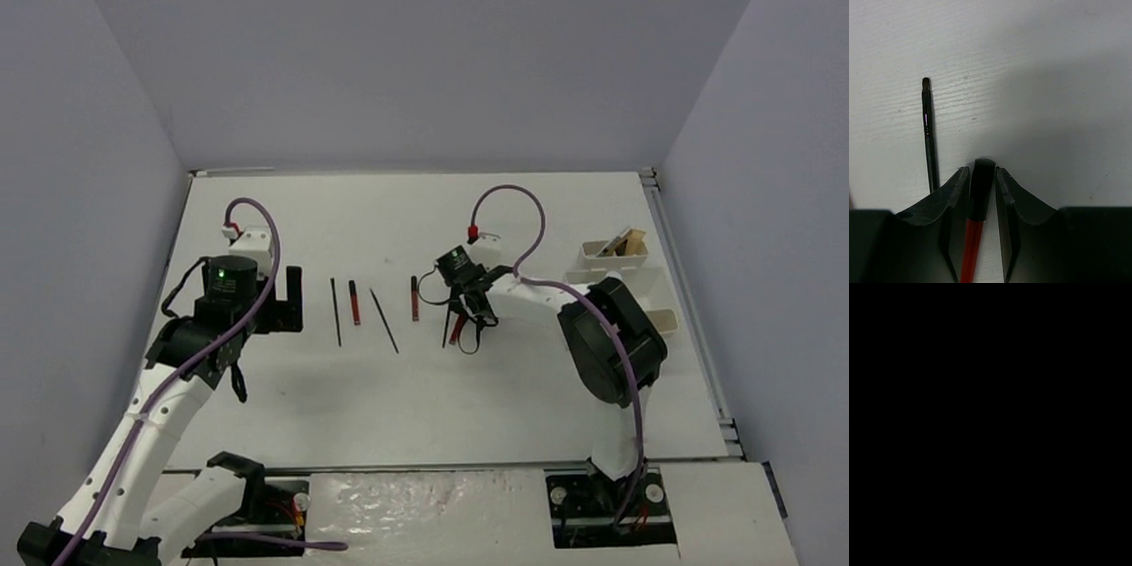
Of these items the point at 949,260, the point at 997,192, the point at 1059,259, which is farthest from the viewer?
the point at 997,192

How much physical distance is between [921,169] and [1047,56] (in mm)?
107

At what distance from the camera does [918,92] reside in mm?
146

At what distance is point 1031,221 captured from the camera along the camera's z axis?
6.3 cm

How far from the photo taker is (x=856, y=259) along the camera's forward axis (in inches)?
1.17

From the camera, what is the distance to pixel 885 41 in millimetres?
141

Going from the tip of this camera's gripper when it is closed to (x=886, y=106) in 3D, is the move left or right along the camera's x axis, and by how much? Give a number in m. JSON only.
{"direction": "left", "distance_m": 0.062}

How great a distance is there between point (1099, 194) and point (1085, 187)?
0.010 metres

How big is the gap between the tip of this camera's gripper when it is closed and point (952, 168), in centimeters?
2.0

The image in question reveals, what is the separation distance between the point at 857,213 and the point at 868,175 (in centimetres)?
14.1

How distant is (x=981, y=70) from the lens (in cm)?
14.2

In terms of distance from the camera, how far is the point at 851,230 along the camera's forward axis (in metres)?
0.031

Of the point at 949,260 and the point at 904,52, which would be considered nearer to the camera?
the point at 949,260

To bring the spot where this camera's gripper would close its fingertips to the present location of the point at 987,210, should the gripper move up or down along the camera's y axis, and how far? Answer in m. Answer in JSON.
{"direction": "down", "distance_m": 0.027}

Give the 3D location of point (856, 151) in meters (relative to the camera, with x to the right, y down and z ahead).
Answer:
(-0.092, 0.007, 0.155)

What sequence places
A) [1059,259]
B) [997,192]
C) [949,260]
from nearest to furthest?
[1059,259] → [949,260] → [997,192]

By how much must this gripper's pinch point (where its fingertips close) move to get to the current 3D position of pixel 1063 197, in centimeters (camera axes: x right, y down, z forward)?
(5.3, 1.6, 0.4)

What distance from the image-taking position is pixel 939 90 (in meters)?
0.145

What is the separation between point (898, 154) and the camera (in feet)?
0.504

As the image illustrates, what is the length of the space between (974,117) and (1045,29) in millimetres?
66

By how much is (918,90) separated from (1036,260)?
0.402ft

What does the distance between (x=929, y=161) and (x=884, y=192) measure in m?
0.043

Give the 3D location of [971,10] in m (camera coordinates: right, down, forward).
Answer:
(-0.011, -0.078, 0.136)

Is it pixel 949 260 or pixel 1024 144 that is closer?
pixel 949 260

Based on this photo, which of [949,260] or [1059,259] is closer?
[1059,259]

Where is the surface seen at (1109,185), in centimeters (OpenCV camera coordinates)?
(7.6, 2.8, 15.0)

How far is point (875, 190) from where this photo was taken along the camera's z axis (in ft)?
0.522
